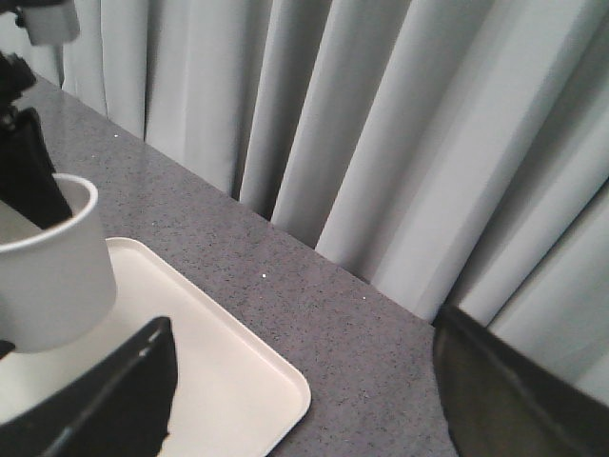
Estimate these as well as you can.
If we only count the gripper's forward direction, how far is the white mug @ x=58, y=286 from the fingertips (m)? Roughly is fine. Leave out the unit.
0.16

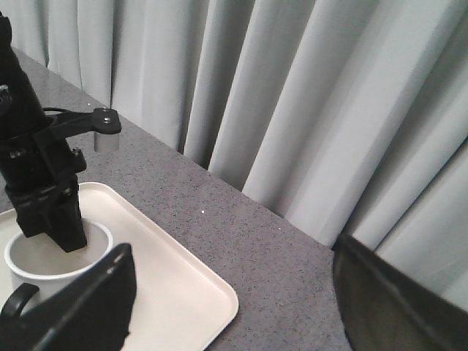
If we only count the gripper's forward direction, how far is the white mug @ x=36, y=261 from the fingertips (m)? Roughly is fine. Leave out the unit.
0.22

